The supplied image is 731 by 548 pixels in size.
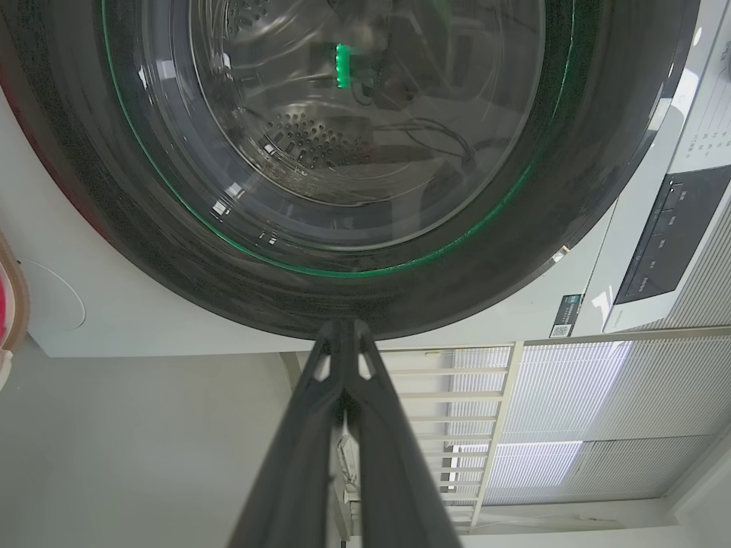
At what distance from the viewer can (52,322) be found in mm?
438

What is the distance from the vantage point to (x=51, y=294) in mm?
418

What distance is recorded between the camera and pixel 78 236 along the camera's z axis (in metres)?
0.379

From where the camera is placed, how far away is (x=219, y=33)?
0.991 feet

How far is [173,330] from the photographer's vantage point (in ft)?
1.394

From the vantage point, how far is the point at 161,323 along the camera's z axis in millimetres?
421

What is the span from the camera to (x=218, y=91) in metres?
0.328

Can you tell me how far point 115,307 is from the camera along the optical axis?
0.418 metres

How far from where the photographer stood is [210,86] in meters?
0.323
